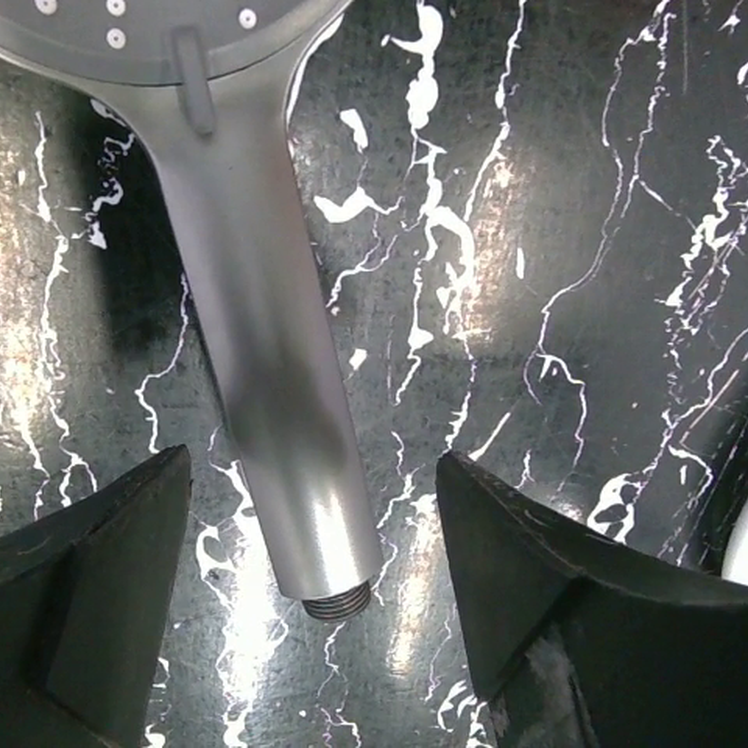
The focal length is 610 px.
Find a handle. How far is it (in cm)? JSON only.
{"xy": [229, 179], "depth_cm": 13.1}
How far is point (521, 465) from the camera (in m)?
0.233
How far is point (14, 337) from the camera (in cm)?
16.3
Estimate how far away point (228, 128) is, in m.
0.128
